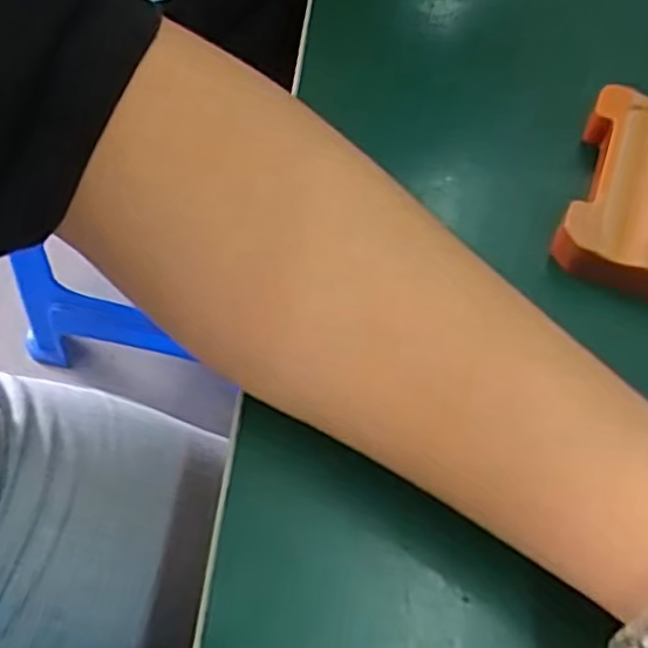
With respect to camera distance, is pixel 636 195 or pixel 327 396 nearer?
pixel 327 396

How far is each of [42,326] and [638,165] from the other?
819mm

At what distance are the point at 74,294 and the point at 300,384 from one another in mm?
744

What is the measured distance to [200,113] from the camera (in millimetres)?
197

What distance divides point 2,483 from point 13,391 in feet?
0.228

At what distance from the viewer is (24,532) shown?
0.381 m

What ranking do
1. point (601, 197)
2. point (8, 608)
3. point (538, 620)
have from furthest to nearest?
point (8, 608) → point (601, 197) → point (538, 620)

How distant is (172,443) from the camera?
46.2cm

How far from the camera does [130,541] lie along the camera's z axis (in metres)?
0.403

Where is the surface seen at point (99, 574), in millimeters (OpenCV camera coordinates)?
(-118, 129, 395)

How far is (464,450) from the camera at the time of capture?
17.5 cm

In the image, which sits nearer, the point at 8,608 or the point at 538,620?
the point at 538,620

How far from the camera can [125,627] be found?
0.401 metres

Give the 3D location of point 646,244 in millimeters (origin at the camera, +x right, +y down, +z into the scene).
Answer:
(99, -25, 236)

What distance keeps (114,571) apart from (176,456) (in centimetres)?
7.7

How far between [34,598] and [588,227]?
0.317 metres

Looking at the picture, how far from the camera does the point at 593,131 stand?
27.2cm

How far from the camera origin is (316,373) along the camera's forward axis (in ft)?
0.618

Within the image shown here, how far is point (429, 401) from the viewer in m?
0.174

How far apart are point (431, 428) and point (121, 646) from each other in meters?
0.299

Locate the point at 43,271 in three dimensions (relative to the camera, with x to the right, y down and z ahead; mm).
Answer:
(-328, -62, 853)

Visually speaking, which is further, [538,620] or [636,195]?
[636,195]

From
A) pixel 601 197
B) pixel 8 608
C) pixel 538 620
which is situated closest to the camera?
pixel 538 620
